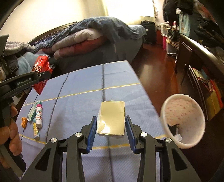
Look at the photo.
> In three-dimensional space, how far apart are the spot at pixel x=97, y=90 and the small pale carton seen at x=112, y=119?
[1] 5.6cm
[2] 8.9cm
[3] 14.4cm
3
> Tell me the distance from the camera to the spot at pixel x=69, y=121.
[1] 10.3cm
[2] 60.9cm
[3] 18.6cm
[4] 33.7cm
3
> Depth of the spot at pixel x=81, y=41 minus depth of the spot at pixel x=97, y=90?
[1] 38.6cm
[2] 10.6cm
[3] 20.2cm
[4] 73.7cm
3
> I'd like the distance from the camera to the small pale carton seen at x=112, y=119.
[1] 22.1cm
[2] 5.7cm
[3] 11.2cm
3
> What's the distance to the spot at pixel x=176, y=72 from the camera position?
[1] 94.6cm
[2] 230.3cm
[3] 359.3cm
[4] 147.6cm
1
